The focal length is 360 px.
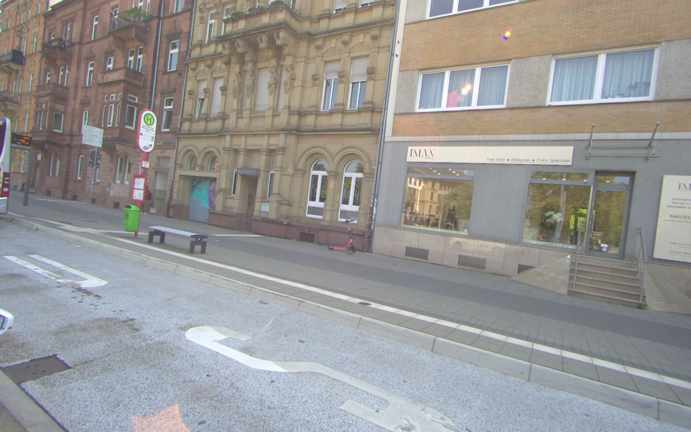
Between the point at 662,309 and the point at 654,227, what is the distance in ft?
7.99

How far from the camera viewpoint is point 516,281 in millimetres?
10618

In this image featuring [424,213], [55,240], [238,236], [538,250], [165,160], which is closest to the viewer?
[55,240]

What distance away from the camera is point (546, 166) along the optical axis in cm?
1124

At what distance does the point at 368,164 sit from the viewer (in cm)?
1454

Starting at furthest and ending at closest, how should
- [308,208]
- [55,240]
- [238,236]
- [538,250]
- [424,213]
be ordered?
[424,213], [308,208], [238,236], [538,250], [55,240]

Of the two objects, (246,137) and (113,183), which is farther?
(113,183)

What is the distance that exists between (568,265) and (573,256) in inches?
13.0

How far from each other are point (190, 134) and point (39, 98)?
18955mm

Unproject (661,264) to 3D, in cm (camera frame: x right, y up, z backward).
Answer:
(852, -102, -963)

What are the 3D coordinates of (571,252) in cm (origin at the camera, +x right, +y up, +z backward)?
(675, -78, -1069)

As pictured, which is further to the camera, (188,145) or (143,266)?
(188,145)

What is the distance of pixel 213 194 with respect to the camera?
2064 centimetres

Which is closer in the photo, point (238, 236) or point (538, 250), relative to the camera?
point (538, 250)

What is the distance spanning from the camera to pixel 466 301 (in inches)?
277

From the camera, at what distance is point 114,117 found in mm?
22708

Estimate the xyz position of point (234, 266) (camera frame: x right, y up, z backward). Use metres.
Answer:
(-2.34, -0.82, -7.39)

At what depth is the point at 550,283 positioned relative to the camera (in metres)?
9.96

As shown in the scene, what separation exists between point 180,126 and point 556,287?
68.4 ft

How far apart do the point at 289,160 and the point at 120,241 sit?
860 centimetres

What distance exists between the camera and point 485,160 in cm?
1213

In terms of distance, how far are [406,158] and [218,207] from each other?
10163 millimetres

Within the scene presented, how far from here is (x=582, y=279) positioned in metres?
9.51
